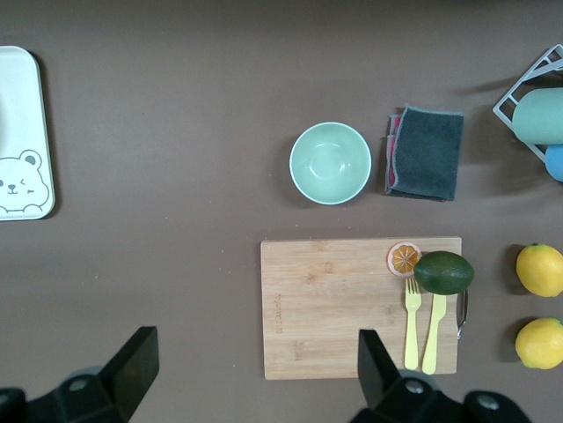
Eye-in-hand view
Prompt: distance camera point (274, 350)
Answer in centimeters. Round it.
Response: Roughly 57 cm.

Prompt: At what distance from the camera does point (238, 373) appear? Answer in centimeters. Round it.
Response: Somewhere near 59 cm.

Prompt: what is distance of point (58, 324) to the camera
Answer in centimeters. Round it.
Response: 57 cm, roughly.

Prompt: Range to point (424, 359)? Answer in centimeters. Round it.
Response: 57 cm, roughly.

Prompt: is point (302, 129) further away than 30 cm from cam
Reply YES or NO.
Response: YES

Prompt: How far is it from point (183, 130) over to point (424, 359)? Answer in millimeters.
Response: approx 547 mm

